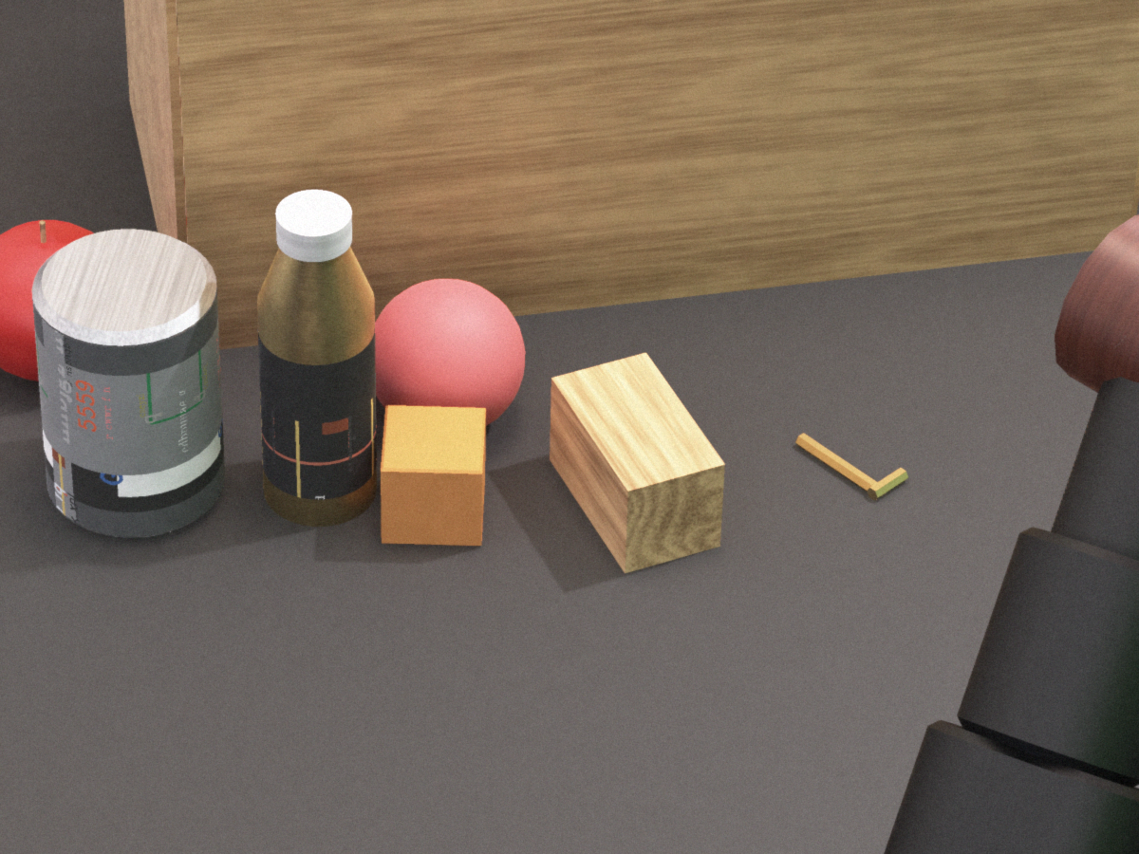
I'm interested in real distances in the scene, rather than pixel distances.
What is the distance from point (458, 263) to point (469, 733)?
10.16 inches

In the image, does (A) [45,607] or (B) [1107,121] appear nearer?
(A) [45,607]

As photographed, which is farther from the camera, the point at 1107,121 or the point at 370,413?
the point at 1107,121

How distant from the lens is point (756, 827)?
1663 mm

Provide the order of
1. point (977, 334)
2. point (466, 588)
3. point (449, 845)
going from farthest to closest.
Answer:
point (977, 334)
point (466, 588)
point (449, 845)

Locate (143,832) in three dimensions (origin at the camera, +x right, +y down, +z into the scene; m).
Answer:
(-0.163, 0.155, 1.655)

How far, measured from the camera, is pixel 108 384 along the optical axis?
67.87 inches

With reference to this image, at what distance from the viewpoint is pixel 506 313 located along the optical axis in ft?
5.946

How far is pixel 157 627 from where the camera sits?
174.2cm

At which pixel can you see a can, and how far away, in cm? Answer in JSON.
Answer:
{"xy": [130, 382], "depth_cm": 172.3}

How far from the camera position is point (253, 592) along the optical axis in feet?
5.771

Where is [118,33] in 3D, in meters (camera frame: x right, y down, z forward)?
(-0.214, -0.187, 2.054)

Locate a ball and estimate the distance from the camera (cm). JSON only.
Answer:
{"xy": [448, 349], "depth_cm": 178.9}

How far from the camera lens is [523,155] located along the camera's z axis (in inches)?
72.49

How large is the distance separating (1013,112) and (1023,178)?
3.8 cm

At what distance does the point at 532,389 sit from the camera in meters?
1.860

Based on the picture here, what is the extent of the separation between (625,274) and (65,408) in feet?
0.919

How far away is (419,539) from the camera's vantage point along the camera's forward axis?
178.0cm

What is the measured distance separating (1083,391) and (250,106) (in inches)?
14.96
